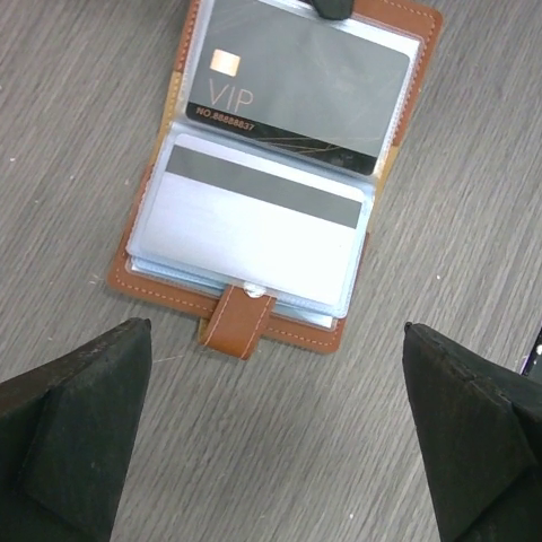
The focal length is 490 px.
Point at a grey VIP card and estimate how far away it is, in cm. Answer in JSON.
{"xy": [299, 84], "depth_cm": 20.9}
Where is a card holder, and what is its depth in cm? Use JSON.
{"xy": [259, 296], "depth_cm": 20.4}
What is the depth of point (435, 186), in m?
0.235
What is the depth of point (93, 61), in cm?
21.7
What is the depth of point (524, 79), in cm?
24.8
